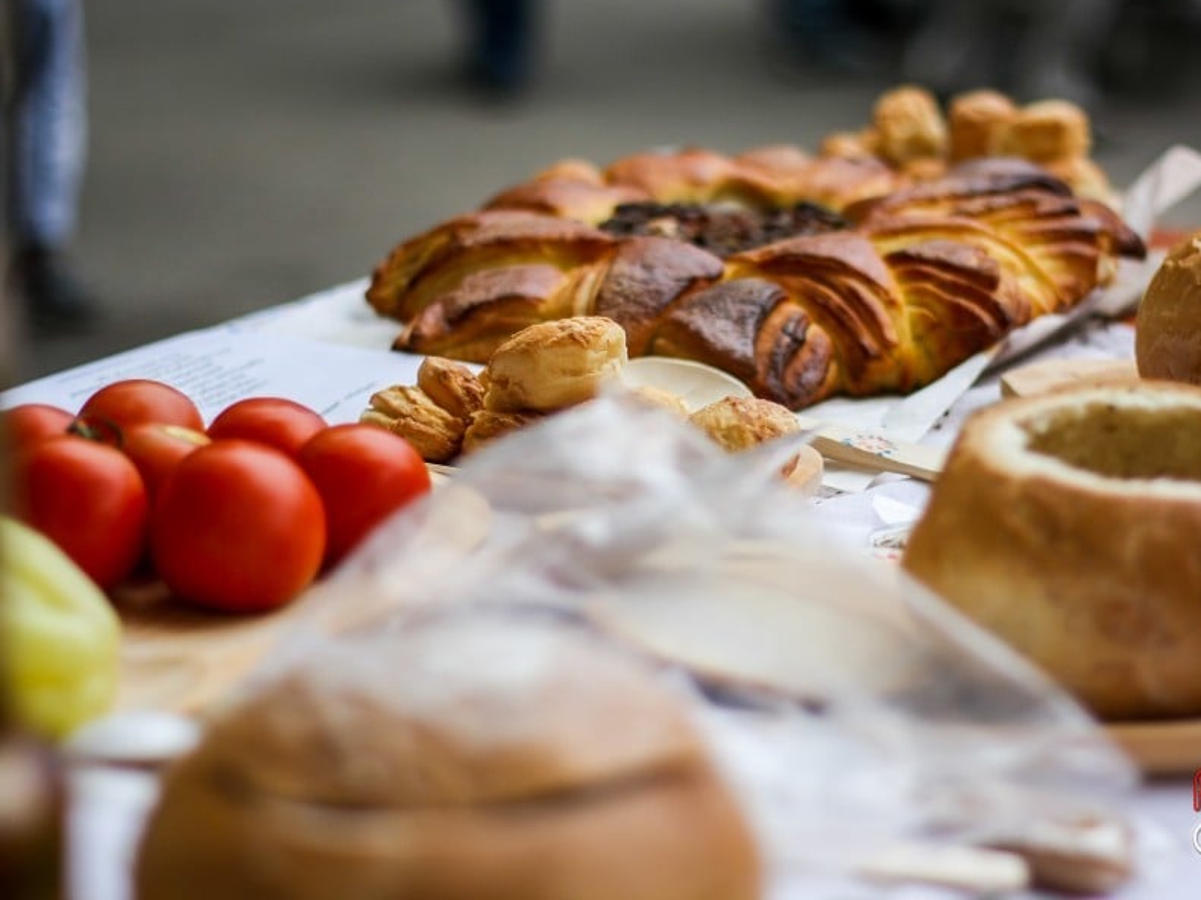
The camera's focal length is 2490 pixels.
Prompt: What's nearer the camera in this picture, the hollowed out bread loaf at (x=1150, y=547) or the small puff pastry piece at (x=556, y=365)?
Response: Between the hollowed out bread loaf at (x=1150, y=547) and the small puff pastry piece at (x=556, y=365), the one closer to the camera is the hollowed out bread loaf.

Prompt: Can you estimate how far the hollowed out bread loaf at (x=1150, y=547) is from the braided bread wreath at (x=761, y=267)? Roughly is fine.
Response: A string stretched from the braided bread wreath at (x=761, y=267) to the hollowed out bread loaf at (x=1150, y=547) would measure 20 inches.

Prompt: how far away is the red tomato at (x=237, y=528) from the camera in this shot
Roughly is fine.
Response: The camera is separated from the red tomato at (x=237, y=528) by 35 inches.

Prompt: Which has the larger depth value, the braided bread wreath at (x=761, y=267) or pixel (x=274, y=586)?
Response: Of the braided bread wreath at (x=761, y=267) and pixel (x=274, y=586), the camera is farther from the braided bread wreath at (x=761, y=267).

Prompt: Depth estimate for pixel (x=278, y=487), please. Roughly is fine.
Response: The camera is separated from pixel (x=278, y=487) by 36 inches.

